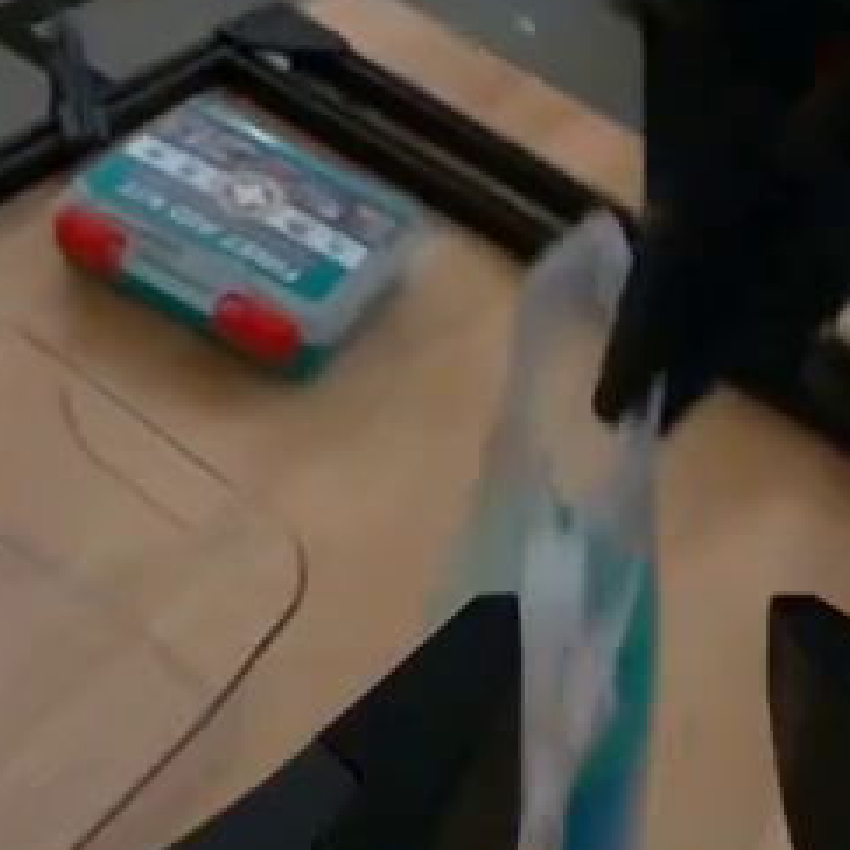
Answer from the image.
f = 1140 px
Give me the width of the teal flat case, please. about 153 millimeters
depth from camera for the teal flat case about 544 millimeters
